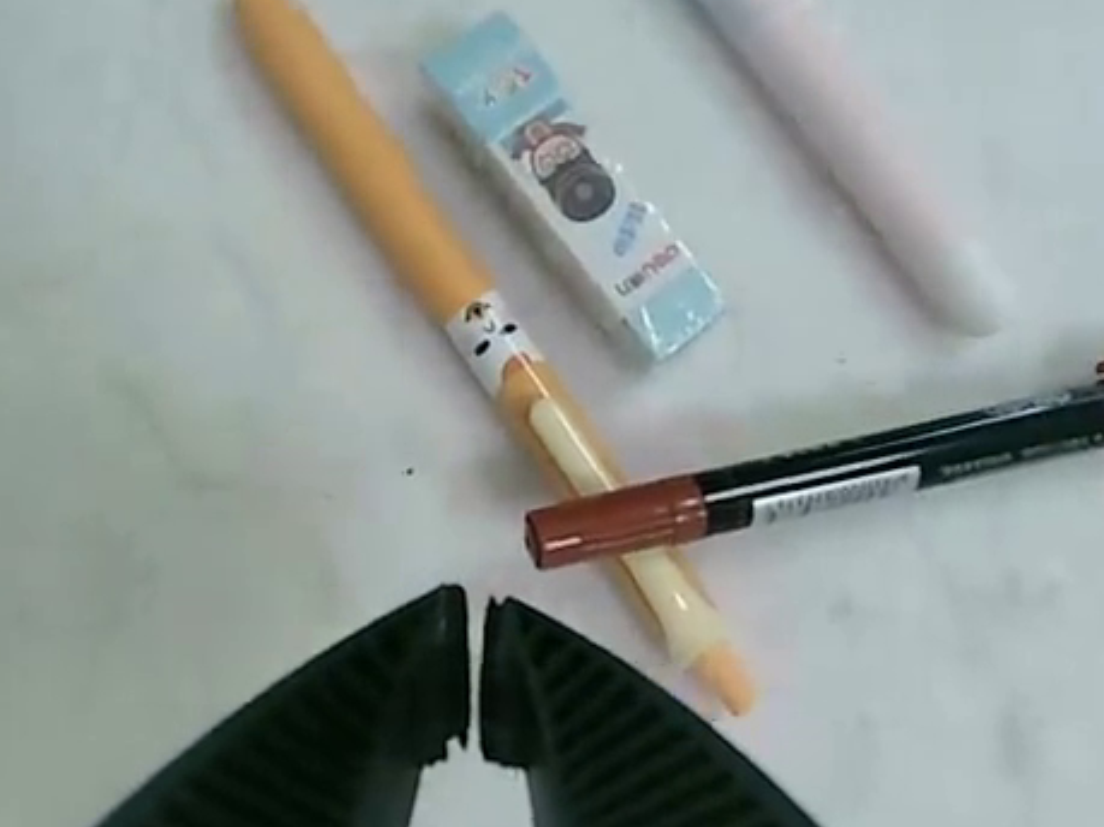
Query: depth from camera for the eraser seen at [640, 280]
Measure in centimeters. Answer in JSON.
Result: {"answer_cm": 16.7}
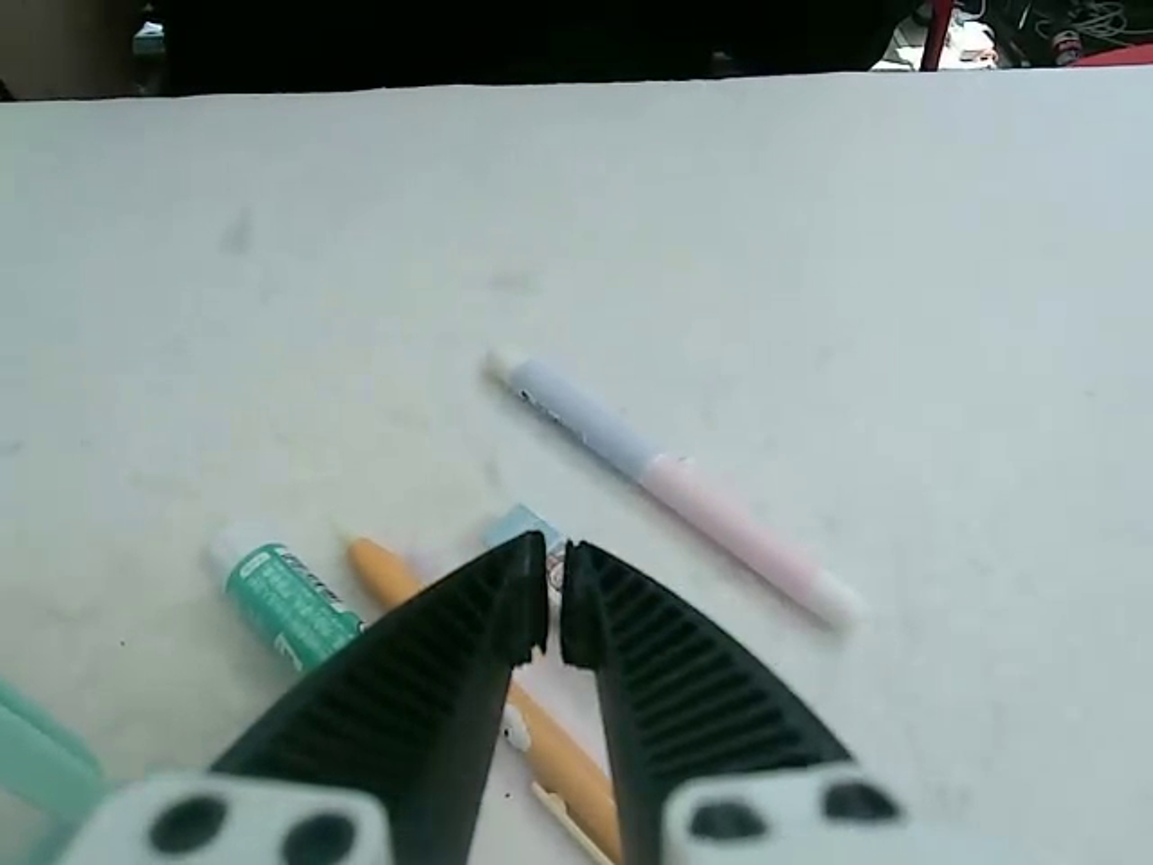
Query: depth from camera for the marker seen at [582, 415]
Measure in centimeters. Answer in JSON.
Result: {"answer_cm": 25.1}
